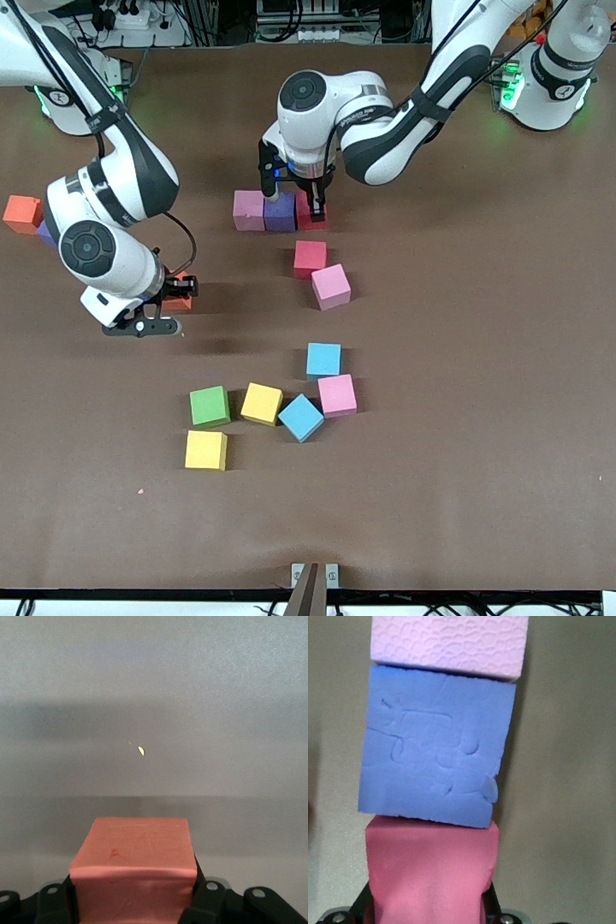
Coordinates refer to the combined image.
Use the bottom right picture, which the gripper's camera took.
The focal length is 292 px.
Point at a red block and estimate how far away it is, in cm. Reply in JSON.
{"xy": [431, 880], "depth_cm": 12.8}
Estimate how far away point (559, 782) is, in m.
0.18
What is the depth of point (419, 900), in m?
0.13
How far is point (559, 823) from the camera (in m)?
0.19
